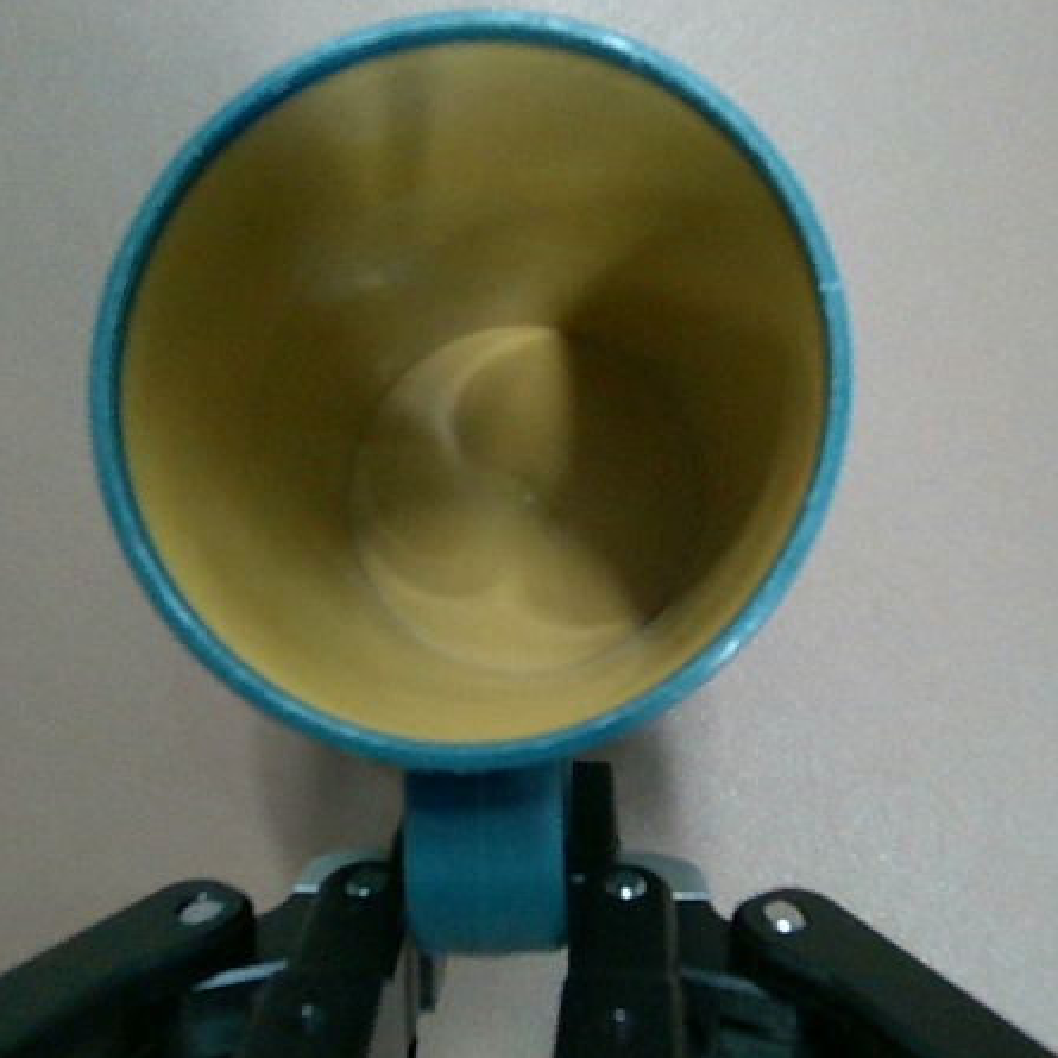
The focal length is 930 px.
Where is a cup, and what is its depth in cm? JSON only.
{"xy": [469, 395], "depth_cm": 19.3}
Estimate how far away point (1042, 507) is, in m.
0.20
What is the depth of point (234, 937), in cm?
10.8
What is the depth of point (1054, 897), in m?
0.18
